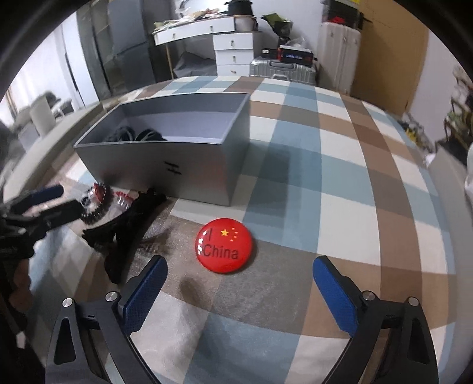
Is the round pin badge at 224,242 more than 6 centimeters wide, edge to edge? Write 1 for yes and 0 for no.
Answer:
0
Distance, the box at 206,128 to the round pin badge at 224,242? I need it in centimeters. Number only.
Answer:
14.1
The round pin badge at 224,242 or the box at 206,128, which one's closer?
Answer:
round pin badge
